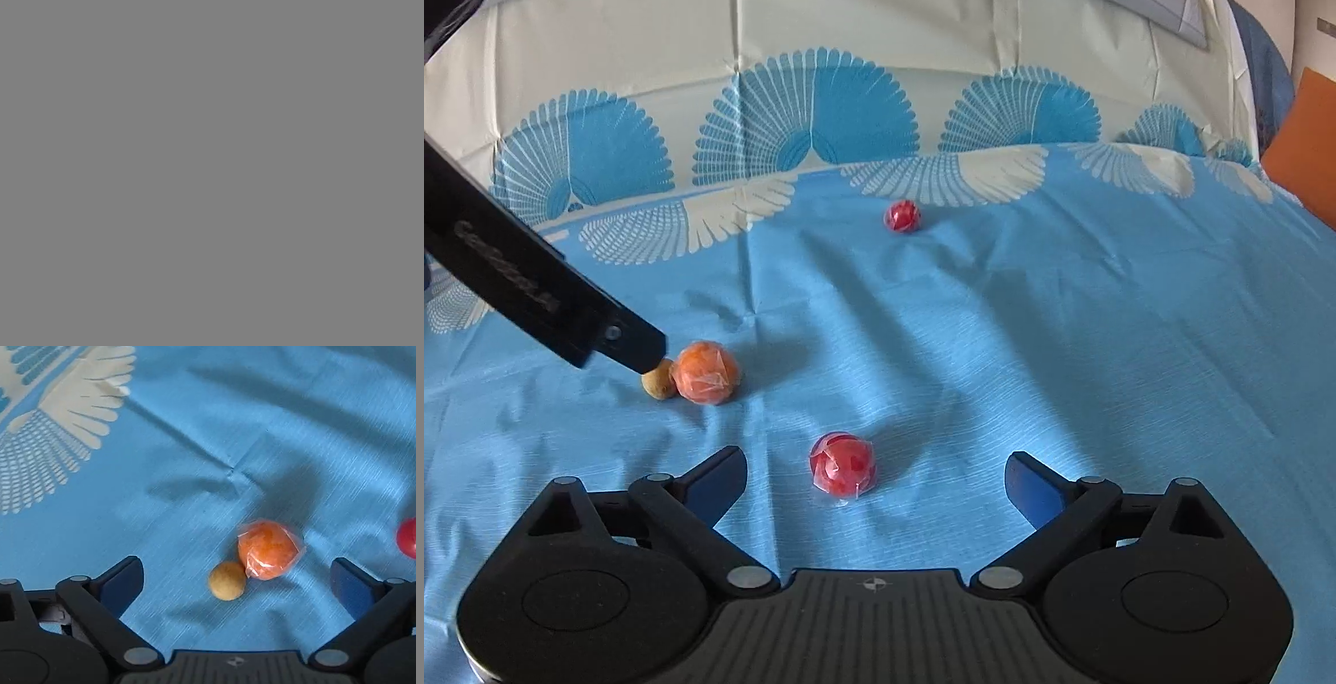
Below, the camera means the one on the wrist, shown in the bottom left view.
- Please report the distance between the lens and the small tan fruit at pixel (227,581). Use millimeters. Number only.
= 196
- Between the blue cloth at pixel (335,409) and the orange fruit at pixel (266,549), what's the distance, in millimeters? Number only.
= 125
- Does the orange fruit at pixel (266,549) sit beyond the 100mm mark from the camera? Return a boolean.
= true
- 100mm — is pixel (84,415) closer than that to the camera? Return a boolean.
= false
